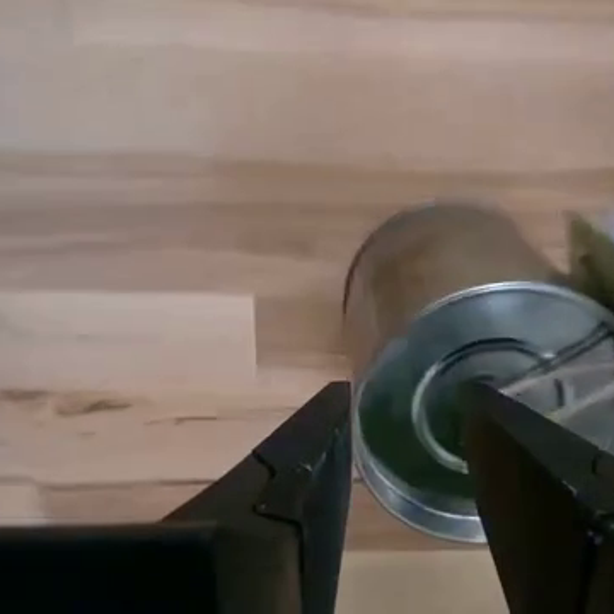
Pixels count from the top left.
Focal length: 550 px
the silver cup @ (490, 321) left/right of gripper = right
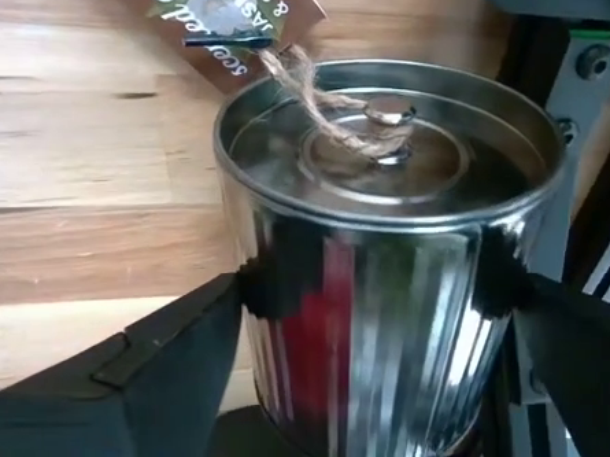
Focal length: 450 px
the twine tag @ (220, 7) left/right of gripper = left
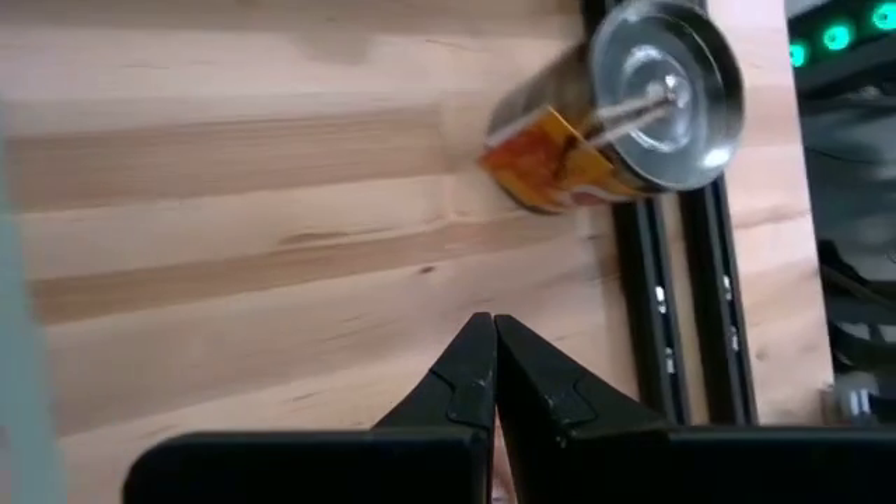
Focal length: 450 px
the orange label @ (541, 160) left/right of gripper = right
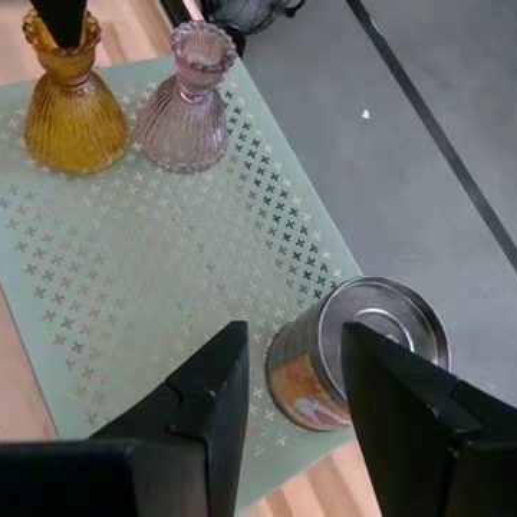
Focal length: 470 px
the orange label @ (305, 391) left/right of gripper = right
